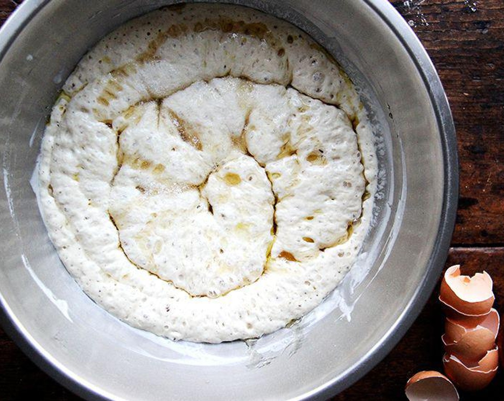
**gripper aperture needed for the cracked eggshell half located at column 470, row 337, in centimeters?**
4.5

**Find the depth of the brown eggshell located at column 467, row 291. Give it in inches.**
27.9

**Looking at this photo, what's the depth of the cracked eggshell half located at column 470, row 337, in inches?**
27.9

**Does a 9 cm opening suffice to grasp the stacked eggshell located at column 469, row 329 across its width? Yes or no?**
yes

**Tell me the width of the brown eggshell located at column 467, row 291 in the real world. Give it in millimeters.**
43

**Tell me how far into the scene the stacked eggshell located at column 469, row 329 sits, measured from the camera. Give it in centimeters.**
71.0

